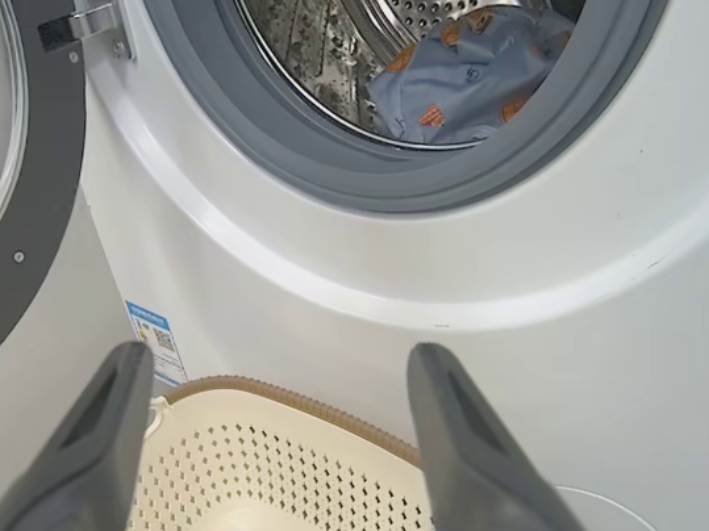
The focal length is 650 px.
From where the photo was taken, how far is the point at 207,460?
0.552 metres

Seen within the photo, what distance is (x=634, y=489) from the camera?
40.3 centimetres

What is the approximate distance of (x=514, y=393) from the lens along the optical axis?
41.1 cm

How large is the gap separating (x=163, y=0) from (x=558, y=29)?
29.8 cm

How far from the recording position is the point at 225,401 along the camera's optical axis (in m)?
0.532

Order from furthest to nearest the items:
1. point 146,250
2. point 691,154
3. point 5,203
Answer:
point 146,250, point 5,203, point 691,154

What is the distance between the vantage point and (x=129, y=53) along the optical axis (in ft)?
1.474

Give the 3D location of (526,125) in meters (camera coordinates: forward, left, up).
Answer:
(0.333, -0.083, 0.069)

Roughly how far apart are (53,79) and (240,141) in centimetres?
13.6

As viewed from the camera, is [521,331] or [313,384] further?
[313,384]

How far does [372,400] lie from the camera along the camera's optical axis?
1.622 feet

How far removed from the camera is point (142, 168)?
0.499 m

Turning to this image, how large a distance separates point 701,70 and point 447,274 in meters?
0.177

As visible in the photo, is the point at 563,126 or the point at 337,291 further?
the point at 337,291

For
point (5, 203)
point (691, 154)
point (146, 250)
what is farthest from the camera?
point (146, 250)

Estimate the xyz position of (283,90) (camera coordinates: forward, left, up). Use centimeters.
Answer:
(46.0, 5.2, 12.5)

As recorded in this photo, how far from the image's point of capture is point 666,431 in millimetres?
368

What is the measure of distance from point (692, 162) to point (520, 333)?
12.8 cm

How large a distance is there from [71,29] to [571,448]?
420 mm

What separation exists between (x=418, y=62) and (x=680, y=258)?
273mm

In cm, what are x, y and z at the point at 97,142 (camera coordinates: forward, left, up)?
(51.9, 21.6, 10.3)

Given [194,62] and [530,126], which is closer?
[530,126]

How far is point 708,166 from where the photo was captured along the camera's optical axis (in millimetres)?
299
